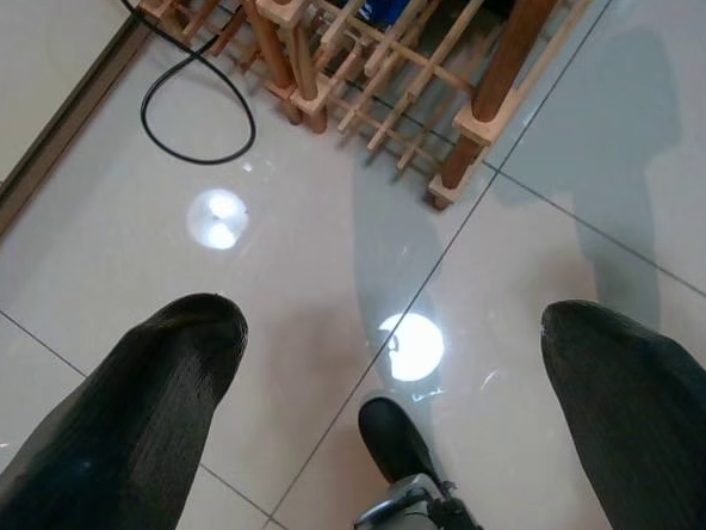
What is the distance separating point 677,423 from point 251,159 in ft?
2.261

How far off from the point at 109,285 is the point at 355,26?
500 millimetres

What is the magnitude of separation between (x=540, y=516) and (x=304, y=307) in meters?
0.435

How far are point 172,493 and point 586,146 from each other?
0.744 meters

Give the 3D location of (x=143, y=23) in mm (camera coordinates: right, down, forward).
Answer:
(-284, -328, 660)

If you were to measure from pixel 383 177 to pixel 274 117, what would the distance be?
0.179 metres

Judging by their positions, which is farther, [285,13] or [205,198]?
[205,198]

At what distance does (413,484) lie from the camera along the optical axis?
350mm

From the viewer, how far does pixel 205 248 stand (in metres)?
0.700

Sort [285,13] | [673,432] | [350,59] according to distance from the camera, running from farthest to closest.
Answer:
[350,59]
[285,13]
[673,432]

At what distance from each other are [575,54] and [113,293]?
0.750 metres

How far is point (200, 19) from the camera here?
65.0 centimetres

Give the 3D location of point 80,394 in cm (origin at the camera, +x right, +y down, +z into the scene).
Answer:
(-3.7, 1.8, 6.6)

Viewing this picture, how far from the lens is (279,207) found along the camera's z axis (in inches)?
27.57

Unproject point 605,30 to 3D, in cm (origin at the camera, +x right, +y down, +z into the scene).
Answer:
(36.5, -34.0, 70.5)

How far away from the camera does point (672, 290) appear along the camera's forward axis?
666mm

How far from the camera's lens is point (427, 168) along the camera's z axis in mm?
702

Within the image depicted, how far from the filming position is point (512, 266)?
68.5 cm

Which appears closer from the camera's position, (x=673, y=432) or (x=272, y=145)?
(x=673, y=432)

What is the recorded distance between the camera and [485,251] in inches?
27.11

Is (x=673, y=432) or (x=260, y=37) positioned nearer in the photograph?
(x=673, y=432)

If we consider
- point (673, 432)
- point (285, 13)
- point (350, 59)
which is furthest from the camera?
point (350, 59)

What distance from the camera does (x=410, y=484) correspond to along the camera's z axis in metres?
0.351
